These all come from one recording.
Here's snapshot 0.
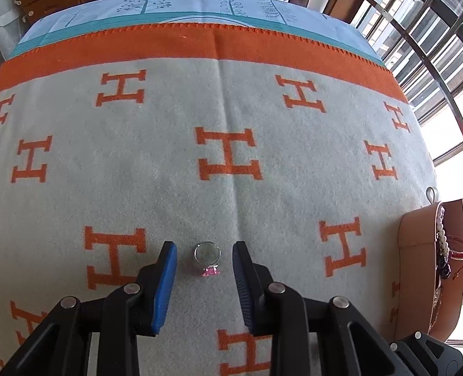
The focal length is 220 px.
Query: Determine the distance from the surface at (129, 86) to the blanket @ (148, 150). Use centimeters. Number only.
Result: 7.2
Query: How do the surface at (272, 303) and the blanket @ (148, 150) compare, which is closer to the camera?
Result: surface at (272, 303)
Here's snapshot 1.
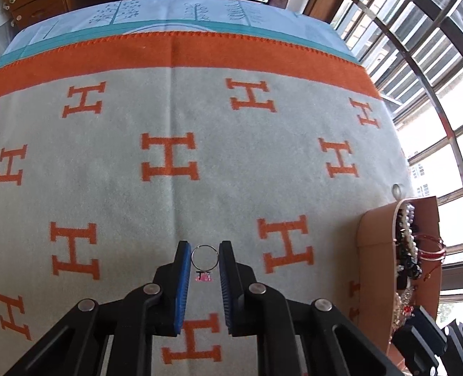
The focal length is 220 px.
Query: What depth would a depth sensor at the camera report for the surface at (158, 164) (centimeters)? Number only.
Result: 16.7
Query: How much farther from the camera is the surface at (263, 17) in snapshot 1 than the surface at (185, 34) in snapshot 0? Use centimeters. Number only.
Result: 8.2
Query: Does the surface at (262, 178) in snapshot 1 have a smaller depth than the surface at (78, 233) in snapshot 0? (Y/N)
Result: N
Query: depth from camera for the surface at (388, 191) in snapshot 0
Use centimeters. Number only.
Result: 18.6
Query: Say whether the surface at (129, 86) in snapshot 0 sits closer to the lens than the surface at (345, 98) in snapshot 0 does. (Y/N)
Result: Y
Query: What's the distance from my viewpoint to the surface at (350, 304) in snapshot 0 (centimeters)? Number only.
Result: 6.7
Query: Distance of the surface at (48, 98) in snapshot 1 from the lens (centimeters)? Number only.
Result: 15.9
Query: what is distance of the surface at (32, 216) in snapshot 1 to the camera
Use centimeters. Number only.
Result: 12.7
